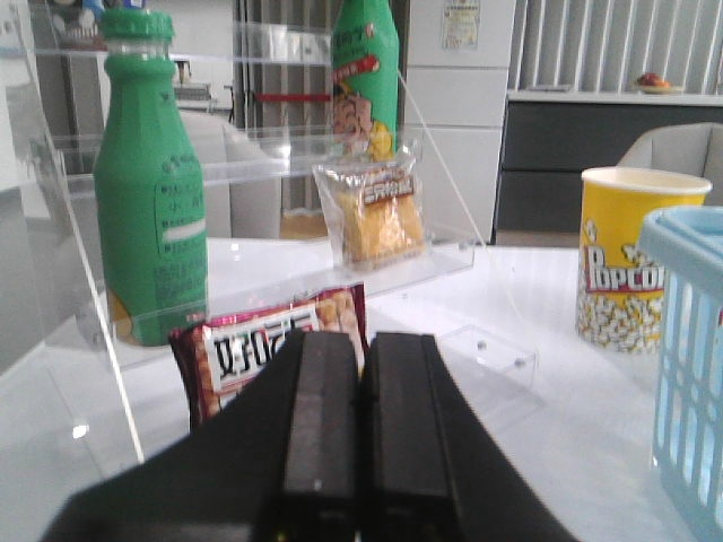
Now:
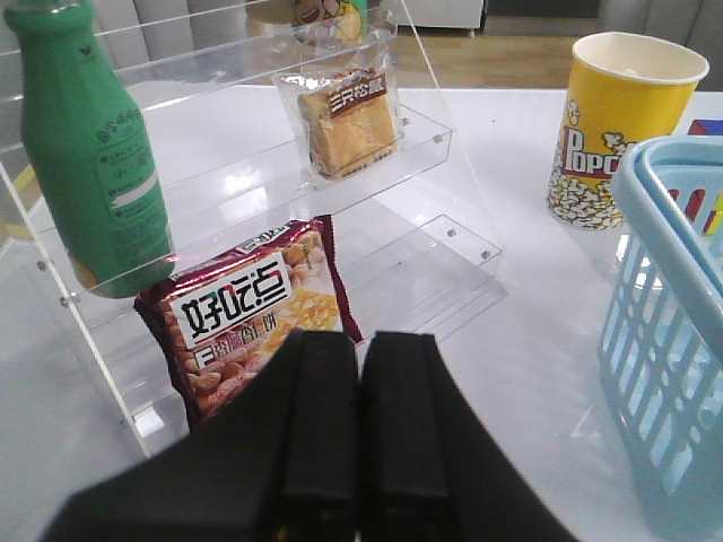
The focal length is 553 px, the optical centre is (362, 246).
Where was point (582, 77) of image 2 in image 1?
[594, 197]
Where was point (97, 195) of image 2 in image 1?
[151, 224]
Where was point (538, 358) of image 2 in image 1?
[588, 461]
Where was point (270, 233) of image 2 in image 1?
[305, 293]
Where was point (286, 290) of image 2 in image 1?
hidden
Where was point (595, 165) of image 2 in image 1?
[619, 279]
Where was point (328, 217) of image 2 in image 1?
[360, 287]
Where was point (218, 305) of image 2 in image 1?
[249, 348]
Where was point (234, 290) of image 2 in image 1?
[266, 336]
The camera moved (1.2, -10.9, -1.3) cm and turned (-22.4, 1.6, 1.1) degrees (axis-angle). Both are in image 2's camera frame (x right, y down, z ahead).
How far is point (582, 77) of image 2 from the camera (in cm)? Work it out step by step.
Same point in image 1: (594, 197)
Lens distortion: small
Corrected for the turn = (594, 197) rotated by (22.4, -1.6, -1.1) degrees = (600, -44)
Parallax in y = -44 - 77 = -121 px
Pixels from centre = -44 - 246 = -290 px
Depth = (focal length · move down - pixels from centre · move ahead) / parallax = (553 · (-10.9) - (-290) · (-1.3)) / (-121) = (-6027.7 - 377) / (-121) = -6404.7 / (-121) = 52.9 cm
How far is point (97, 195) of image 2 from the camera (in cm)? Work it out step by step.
Same point in image 1: (151, 224)
Lens distortion: small
Corrected for the turn = (151, 224) rotated by (22.4, -1.6, -1.1) degrees = (108, -5)
Parallax in y = -5 - 195 = -200 px
Pixels from centre = -5 - 246 = -251 px
Depth = (focal length · move down - pixels from centre · move ahead) / parallax = (553 · (-10.9) - (-251) · (-1.3)) / (-200) = (-6027.7 - 326.3) / (-200) = -6354 / (-200) = 31.8 cm
